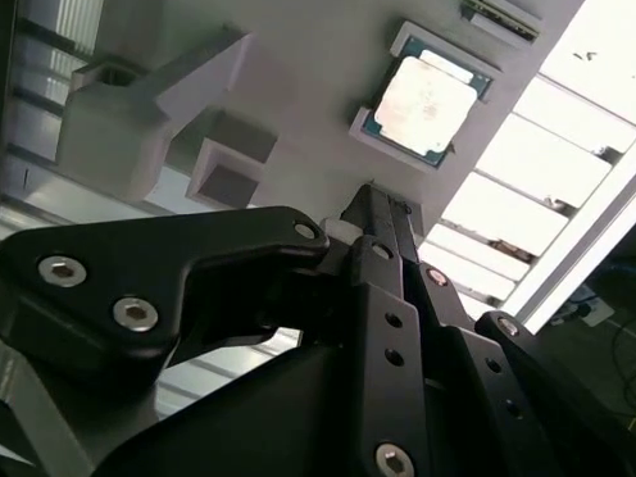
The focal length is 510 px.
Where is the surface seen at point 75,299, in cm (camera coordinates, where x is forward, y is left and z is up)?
(7.0, 3.3, -0.8)

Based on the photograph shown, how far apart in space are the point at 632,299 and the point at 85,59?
136.0cm

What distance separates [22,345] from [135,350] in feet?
0.056

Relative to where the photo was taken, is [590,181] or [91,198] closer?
[590,181]

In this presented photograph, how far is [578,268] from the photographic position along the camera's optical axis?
321mm

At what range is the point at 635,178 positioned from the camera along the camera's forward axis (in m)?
0.287

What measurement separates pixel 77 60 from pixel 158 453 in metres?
0.287

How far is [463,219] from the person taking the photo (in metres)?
0.312

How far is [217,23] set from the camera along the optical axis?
0.266 metres

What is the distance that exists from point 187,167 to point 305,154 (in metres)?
0.075

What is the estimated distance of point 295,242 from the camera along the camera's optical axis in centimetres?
11.0

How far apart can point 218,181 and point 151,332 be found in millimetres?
227

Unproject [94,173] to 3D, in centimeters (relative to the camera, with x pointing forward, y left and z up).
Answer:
(15.9, 6.9, 2.0)

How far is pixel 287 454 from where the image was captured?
0.066 metres

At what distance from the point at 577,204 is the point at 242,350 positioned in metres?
0.256

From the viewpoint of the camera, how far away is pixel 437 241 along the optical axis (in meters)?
0.323

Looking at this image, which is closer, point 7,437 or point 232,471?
point 232,471

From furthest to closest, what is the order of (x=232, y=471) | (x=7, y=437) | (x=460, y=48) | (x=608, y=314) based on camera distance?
(x=608, y=314)
(x=460, y=48)
(x=7, y=437)
(x=232, y=471)

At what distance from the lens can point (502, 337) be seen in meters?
0.110

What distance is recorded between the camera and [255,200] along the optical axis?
1.039 feet

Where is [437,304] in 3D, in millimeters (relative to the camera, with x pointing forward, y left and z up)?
(112, -27, -15)

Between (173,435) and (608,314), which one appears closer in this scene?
(173,435)

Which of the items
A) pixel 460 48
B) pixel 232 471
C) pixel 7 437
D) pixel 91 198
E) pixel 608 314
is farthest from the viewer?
pixel 608 314
